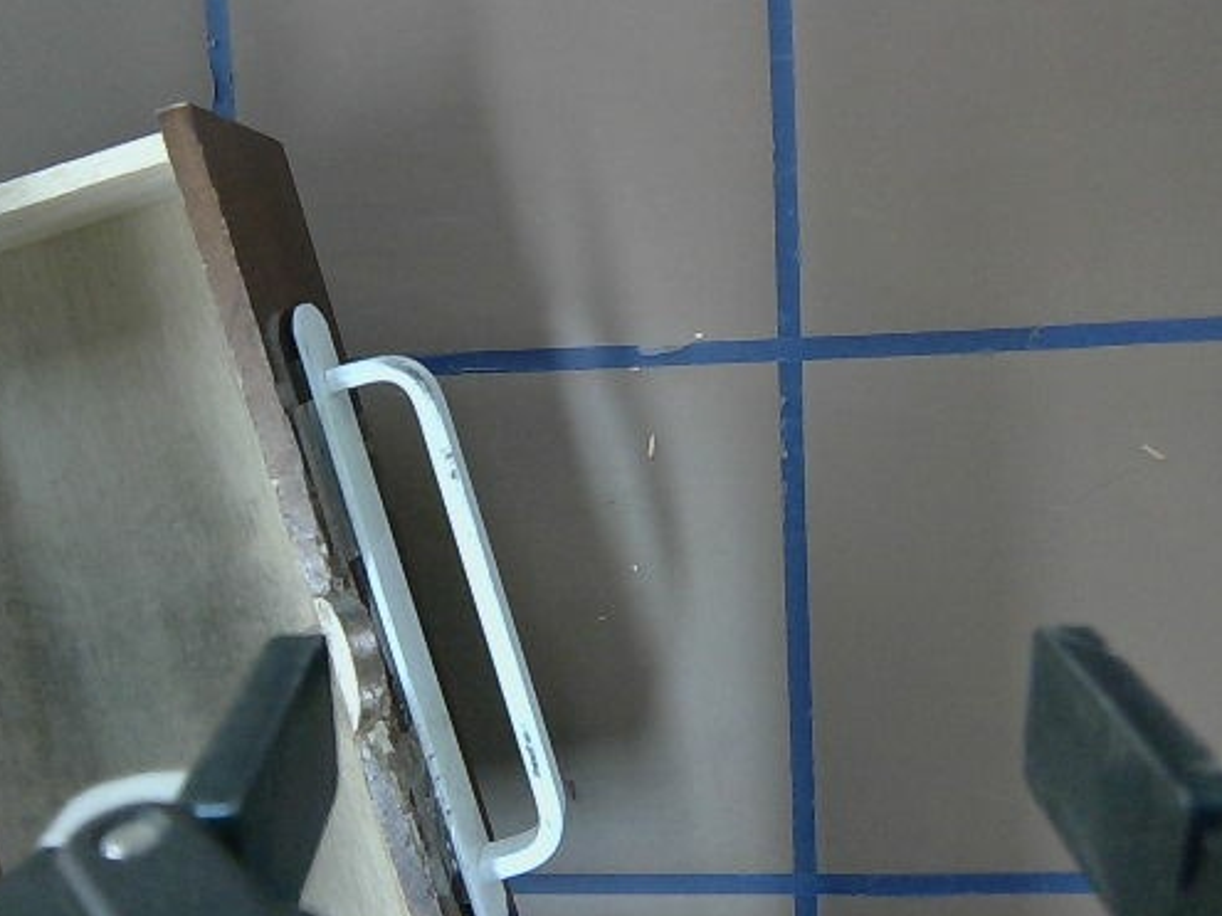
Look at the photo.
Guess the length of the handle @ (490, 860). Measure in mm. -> About 160 mm, I think.
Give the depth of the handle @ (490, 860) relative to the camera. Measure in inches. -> Estimated at 13.7 in.
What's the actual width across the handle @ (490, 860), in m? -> Approximately 0.035 m.
